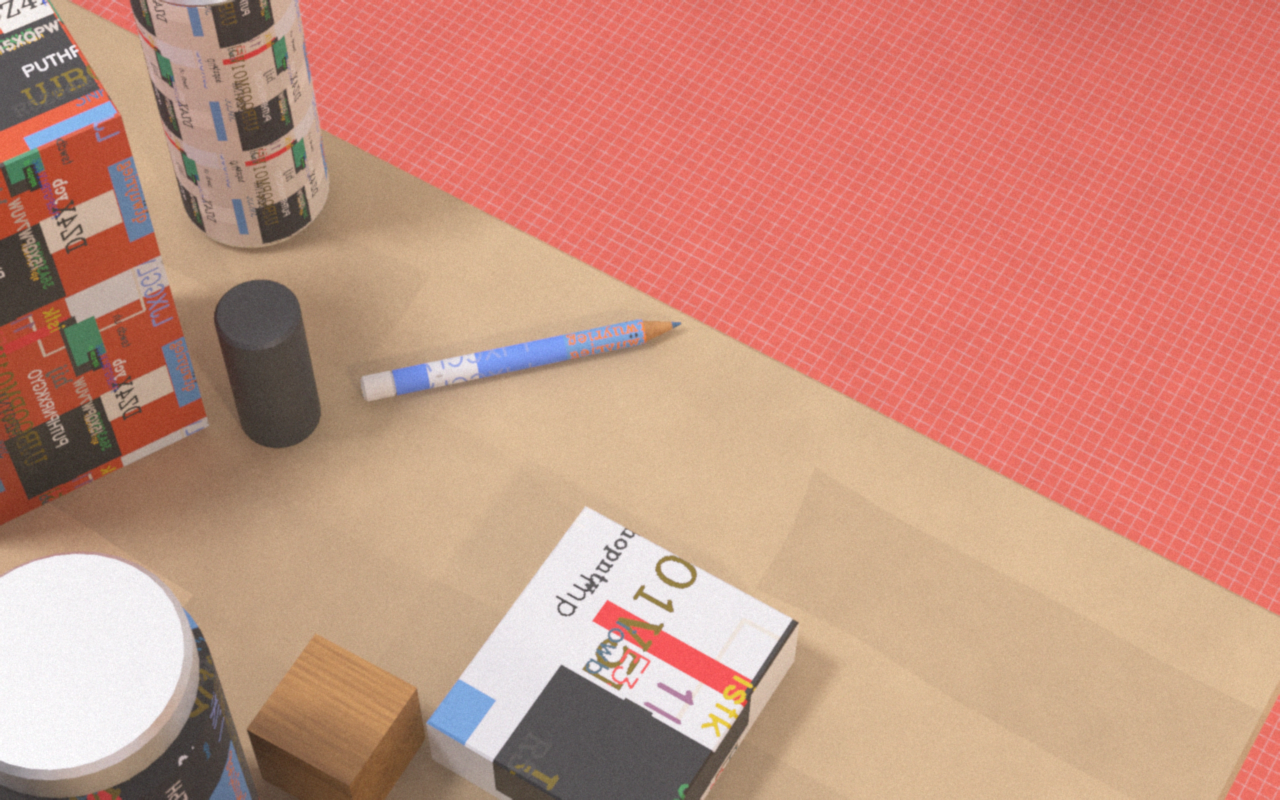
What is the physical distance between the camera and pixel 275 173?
0.799m

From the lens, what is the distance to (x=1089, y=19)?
203.9 cm

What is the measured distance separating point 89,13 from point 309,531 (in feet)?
0.819

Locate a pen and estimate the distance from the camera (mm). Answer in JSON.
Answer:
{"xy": [511, 358], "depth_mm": 798}

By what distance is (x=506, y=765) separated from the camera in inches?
27.37

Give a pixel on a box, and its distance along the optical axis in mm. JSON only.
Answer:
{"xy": [613, 677], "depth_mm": 711}

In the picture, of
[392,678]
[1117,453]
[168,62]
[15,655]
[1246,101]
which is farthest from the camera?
[1246,101]

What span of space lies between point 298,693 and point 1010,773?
22.1 centimetres

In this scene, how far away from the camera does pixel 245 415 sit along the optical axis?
77.5 centimetres

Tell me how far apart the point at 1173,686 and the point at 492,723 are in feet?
0.714

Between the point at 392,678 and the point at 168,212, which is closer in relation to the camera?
the point at 392,678

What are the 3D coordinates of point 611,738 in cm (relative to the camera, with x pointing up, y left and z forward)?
(-10.2, 0.9, 70.0)

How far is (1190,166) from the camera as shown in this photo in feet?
6.400

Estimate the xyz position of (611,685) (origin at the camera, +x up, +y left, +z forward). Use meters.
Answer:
(-0.087, 0.009, 0.710)

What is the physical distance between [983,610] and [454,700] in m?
0.176

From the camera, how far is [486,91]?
1.992 meters

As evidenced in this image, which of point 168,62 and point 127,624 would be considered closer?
point 127,624

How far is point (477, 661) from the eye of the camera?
714 mm

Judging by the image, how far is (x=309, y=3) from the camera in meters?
2.045
